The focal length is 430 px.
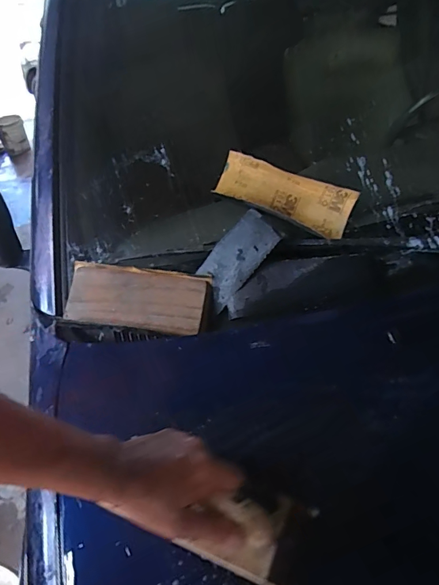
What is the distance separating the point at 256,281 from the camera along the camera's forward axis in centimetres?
69.9

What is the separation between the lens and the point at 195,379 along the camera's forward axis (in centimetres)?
59.1

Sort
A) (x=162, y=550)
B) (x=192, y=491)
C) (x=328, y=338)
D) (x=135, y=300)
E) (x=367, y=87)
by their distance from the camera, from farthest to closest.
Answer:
(x=367, y=87) → (x=135, y=300) → (x=328, y=338) → (x=162, y=550) → (x=192, y=491)

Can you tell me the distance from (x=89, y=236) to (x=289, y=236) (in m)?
0.347

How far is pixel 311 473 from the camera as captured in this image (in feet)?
1.608

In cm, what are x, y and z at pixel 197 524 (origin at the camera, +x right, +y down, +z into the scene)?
(-2.0, 20.9, 38.8)

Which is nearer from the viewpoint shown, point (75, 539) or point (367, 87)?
point (75, 539)

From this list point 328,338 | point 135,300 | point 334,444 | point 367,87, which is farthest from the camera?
point 367,87

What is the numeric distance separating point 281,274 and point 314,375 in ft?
0.647

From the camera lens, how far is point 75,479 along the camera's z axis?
0.368 m

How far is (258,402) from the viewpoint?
0.545m

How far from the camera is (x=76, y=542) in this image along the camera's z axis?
476mm

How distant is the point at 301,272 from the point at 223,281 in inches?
5.11

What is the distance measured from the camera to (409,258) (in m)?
0.758

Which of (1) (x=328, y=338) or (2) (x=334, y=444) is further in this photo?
(1) (x=328, y=338)

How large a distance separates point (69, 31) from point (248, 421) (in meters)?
0.873

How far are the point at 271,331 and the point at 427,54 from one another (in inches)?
69.26

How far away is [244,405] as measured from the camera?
1.792 ft

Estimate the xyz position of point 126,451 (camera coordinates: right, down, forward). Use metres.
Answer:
(-0.088, 0.150, 0.406)

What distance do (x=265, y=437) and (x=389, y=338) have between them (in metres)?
0.227

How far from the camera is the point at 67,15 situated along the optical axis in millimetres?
878

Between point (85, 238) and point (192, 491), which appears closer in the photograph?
point (192, 491)

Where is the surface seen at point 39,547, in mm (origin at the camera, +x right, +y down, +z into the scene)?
(-208, 295, 497)
